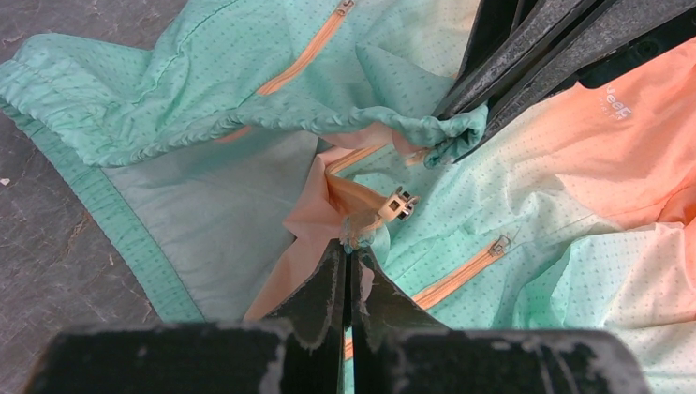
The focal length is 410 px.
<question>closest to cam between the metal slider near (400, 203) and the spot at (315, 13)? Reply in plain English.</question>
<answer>The metal slider near (400, 203) is nearer.</answer>
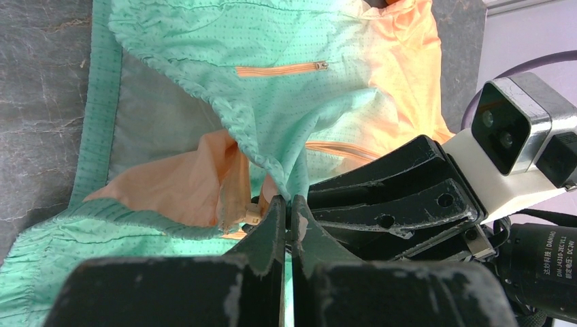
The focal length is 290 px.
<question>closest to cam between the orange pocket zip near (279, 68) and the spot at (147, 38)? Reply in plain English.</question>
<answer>The spot at (147, 38) is nearer.</answer>
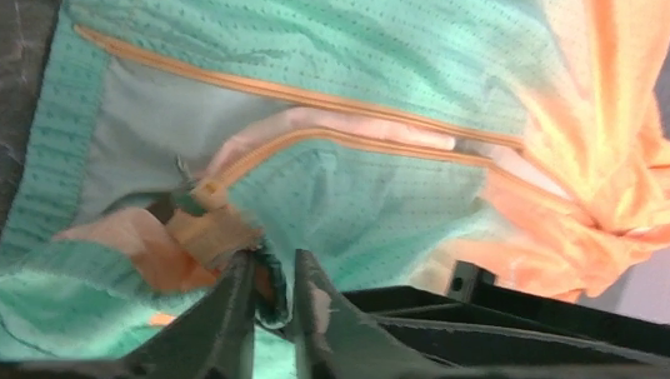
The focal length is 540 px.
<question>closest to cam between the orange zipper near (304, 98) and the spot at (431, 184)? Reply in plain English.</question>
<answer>The orange zipper near (304, 98) is nearer.</answer>
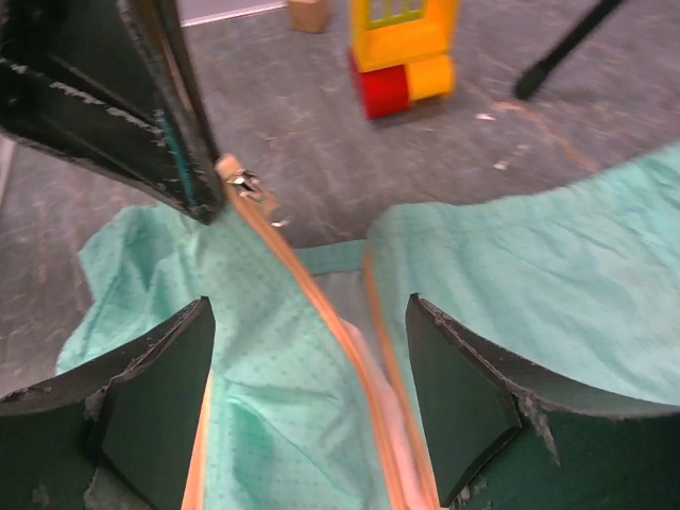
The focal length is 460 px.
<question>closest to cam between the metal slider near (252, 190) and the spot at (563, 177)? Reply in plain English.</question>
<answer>The metal slider near (252, 190) is nearer.</answer>
